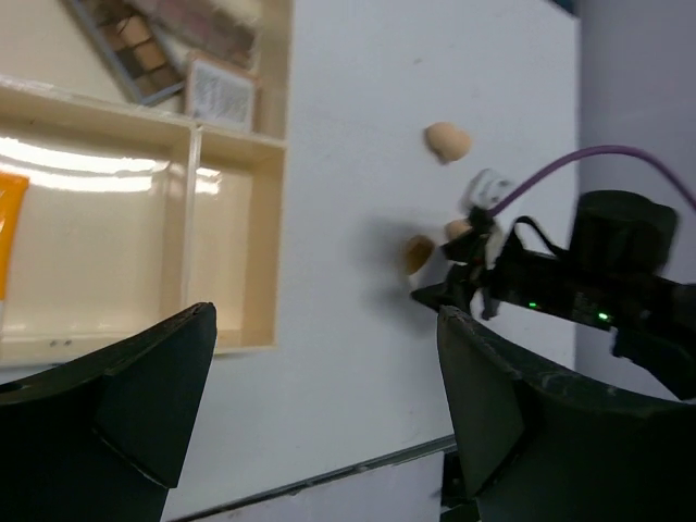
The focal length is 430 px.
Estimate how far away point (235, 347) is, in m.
0.323
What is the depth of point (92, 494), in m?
0.078
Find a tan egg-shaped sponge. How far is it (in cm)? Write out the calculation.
Location: (446, 138)
Edges: (434, 124), (462, 156)
Apparent size = √((462 − 434)² + (156 − 124)²) = 43 px
Actual size ≈ 5.2 cm
Depth = focal length × actual size ÷ apparent size = 430 × 5.2 ÷ 43 = 52.0 cm
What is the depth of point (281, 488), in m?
0.431
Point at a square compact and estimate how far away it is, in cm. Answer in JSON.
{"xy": [134, 51], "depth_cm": 33.7}
